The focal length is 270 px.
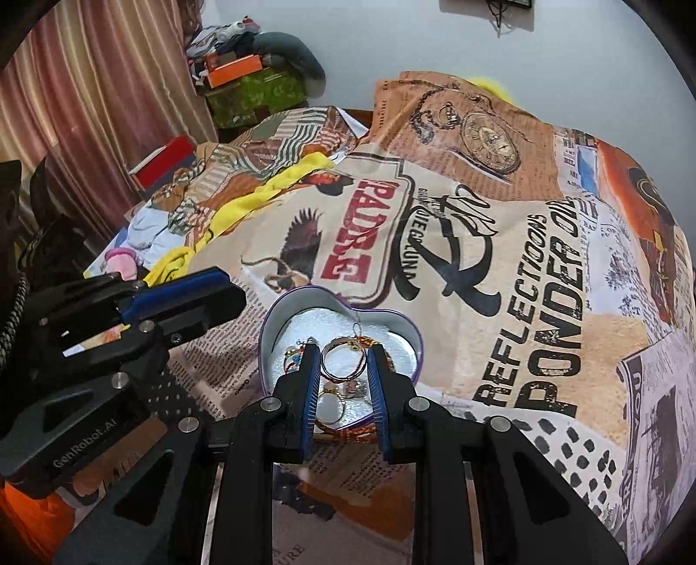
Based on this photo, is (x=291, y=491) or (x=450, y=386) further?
(x=450, y=386)

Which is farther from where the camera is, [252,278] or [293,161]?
[293,161]

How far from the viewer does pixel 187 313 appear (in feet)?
0.332

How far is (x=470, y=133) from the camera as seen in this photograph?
1.216 feet

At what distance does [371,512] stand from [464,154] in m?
0.465

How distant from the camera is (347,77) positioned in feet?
3.797

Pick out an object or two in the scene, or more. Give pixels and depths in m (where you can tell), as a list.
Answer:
- green stand (257, 87): 1.067 m
- red thread bracelet (293, 363)
- round locket (330, 409): 0.134 m
- heart-shaped tin (402, 324): 0.159 m
- silver bangle (343, 358)

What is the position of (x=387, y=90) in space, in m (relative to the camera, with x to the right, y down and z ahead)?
(0.094, -0.384, 0.414)

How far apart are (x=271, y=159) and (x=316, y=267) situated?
2.355 ft

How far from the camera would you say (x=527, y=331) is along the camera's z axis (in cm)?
16.2

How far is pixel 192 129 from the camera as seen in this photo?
127.2 cm

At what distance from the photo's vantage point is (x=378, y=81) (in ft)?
1.370

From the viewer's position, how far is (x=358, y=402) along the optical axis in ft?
0.444

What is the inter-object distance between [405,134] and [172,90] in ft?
5.166

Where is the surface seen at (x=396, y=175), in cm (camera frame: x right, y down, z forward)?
(8.9, -17.5, 38.7)

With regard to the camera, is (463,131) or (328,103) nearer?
(463,131)

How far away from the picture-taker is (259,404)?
0.077 metres

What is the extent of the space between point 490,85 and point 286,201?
1234 mm
